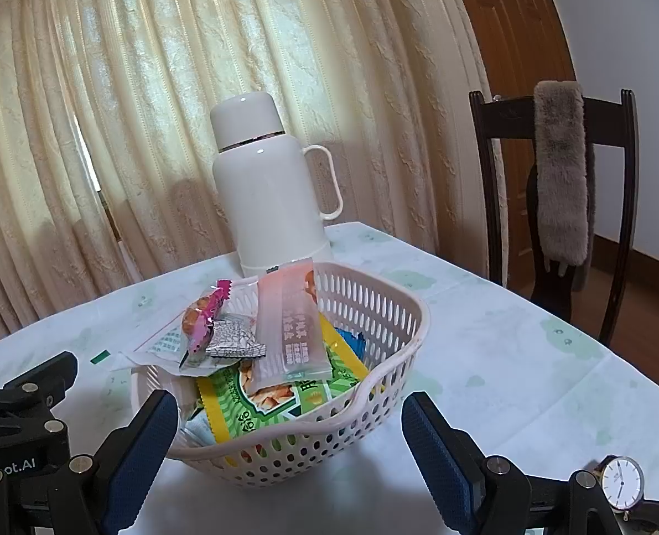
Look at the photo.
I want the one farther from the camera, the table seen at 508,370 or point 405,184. point 405,184
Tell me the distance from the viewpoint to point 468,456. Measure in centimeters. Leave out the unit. 7.3
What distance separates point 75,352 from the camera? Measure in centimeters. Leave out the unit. 37.1
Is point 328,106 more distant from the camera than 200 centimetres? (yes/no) no
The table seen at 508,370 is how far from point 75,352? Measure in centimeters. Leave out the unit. 51.3
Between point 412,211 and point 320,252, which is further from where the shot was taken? point 412,211
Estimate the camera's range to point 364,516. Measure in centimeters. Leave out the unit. 13.8
